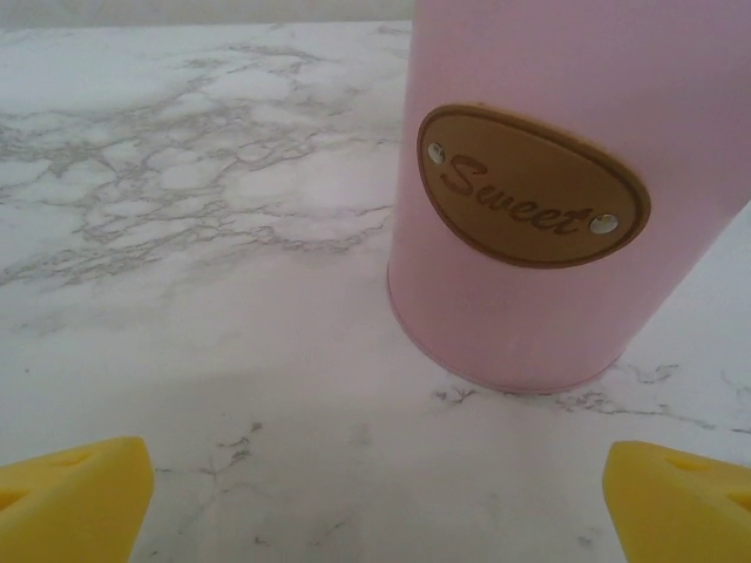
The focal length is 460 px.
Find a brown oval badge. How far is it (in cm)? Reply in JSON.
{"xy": [532, 185], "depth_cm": 10.4}
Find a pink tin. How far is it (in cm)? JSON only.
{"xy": [527, 323], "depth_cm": 13.8}
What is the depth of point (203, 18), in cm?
38.0
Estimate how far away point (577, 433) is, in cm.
16.1
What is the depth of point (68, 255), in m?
0.205
